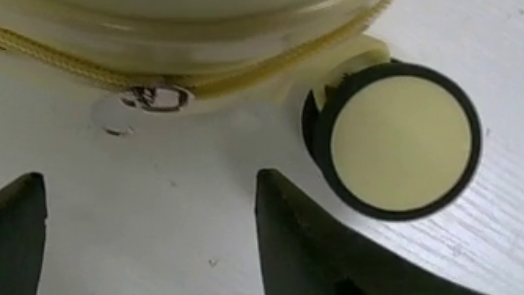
If this photo were cropped to just its left half, would most of the black-and-cream wheel survive the crop? -> no
Which direction, right or left, do you sweep the black-and-cream wheel to get it closer to the gripper, as the camera sees it? -> left
